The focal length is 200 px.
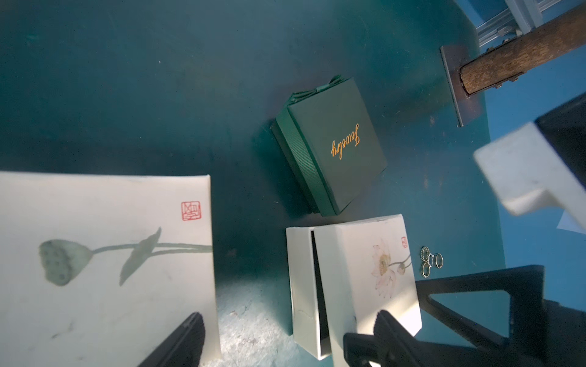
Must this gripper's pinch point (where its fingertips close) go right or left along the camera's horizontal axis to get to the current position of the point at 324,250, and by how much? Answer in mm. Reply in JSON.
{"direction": "right", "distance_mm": 23}

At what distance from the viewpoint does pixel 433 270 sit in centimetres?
28.8

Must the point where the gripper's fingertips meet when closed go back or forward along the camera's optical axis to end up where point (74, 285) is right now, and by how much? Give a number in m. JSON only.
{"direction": "back", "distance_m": 0.018}

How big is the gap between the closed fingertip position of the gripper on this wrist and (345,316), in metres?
0.046

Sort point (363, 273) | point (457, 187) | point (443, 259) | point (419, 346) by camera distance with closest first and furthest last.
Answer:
1. point (419, 346)
2. point (363, 273)
3. point (443, 259)
4. point (457, 187)

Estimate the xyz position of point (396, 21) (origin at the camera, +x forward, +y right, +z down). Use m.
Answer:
(0.294, 0.153, -0.232)

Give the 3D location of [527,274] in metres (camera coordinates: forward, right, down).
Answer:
(0.123, 0.143, 0.044)

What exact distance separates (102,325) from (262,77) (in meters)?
0.172

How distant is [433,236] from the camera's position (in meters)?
0.298

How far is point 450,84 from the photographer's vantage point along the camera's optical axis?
374mm

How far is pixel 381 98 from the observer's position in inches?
10.11

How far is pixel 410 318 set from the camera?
0.493 feet

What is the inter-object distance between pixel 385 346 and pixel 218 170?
0.130m

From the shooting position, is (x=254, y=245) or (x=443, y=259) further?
(x=443, y=259)

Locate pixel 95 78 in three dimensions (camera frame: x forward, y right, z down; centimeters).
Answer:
(11.4, -10.8, -6.0)

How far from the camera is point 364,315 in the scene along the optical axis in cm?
12.2

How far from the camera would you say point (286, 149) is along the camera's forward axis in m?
0.163

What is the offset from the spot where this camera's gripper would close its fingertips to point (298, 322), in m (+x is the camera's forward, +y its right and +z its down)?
(0.063, 0.007, 0.042)

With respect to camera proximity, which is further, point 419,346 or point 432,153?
point 432,153

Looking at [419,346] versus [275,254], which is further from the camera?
[275,254]

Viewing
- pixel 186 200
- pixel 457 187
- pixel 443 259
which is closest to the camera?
pixel 186 200

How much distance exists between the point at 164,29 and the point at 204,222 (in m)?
0.124

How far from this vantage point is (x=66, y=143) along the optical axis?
10.5 cm

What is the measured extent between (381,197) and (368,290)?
13.6 centimetres

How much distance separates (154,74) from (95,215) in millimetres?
91

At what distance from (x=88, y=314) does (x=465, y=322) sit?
21.2 cm

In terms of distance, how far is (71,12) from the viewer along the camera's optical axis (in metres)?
0.111
